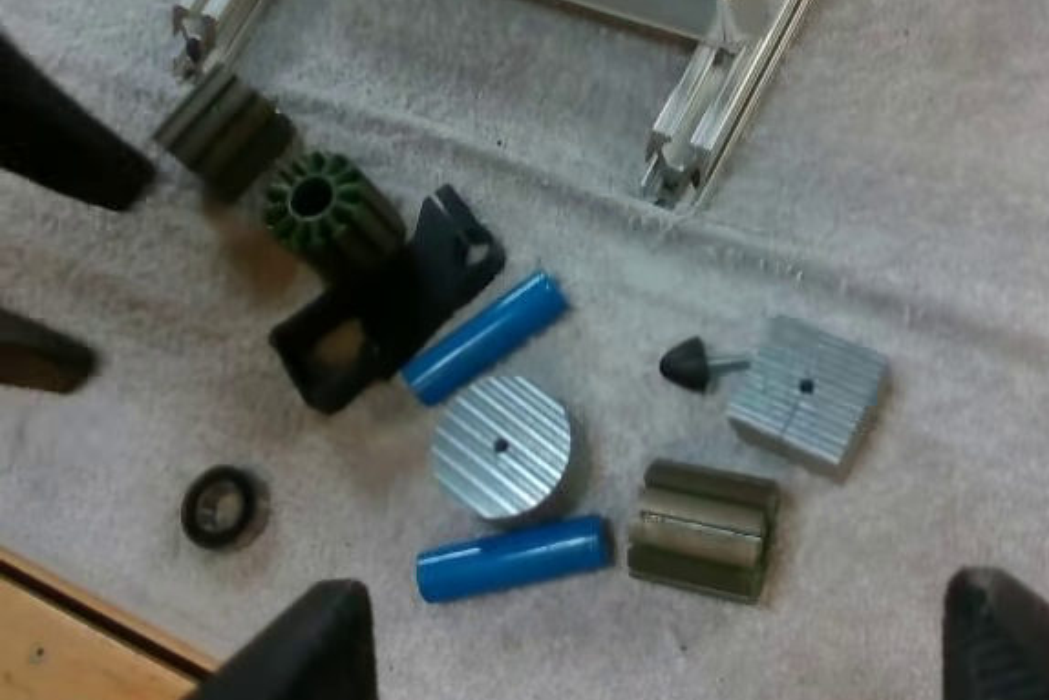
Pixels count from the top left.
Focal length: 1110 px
If you stuck a marker halfway between the blue cylinder at [452, 572] and the small grey block at [810, 392], which side of the marker would the blue cylinder at [452, 572] be on, right or left? Left
For a loop over y counting up from 0 in top-left-origin pixel coordinates, which is reached first, the blue cylinder at [452, 572] or the small grey block at [810, 392]? The small grey block
To hold on to the small grey block at [810, 392] with a single half-width crop, which side should I cut away, left or right? Left
A graduated filter darkens the photo progressively toward its bottom edge. Which of the blue cylinder at [452, 572] or the small grey block at [810, 392] gets darkened more? The blue cylinder
